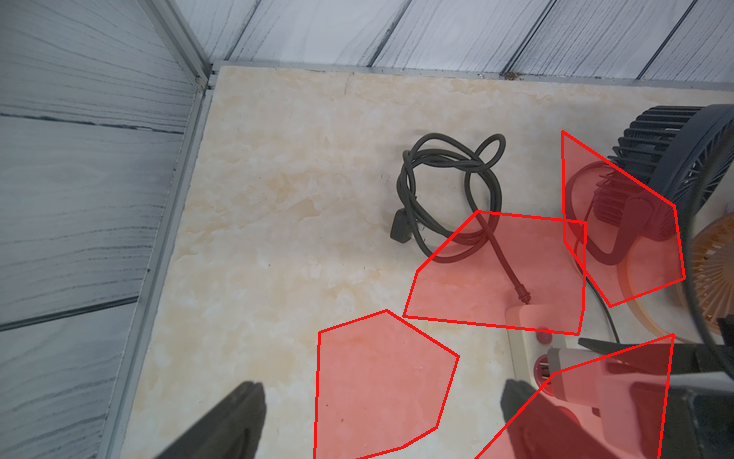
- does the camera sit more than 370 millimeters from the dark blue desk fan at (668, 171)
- Nope.
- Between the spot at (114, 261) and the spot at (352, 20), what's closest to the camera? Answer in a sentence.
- Comparing the spot at (114, 261) and the spot at (352, 20), the smaller distance from the camera belongs to the spot at (114, 261).
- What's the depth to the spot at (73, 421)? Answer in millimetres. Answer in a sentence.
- As far as I can tell, the spot at (73, 421) is 253 millimeters from the camera.
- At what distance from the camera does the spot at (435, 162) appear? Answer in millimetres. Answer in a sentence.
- The camera sees the spot at (435, 162) at a depth of 318 millimeters.
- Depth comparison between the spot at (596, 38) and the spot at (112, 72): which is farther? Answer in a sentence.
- Between the spot at (596, 38) and the spot at (112, 72), the one lying at greater depth is the spot at (596, 38).
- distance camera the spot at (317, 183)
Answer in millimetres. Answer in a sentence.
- The spot at (317, 183) sits 338 millimeters from the camera.
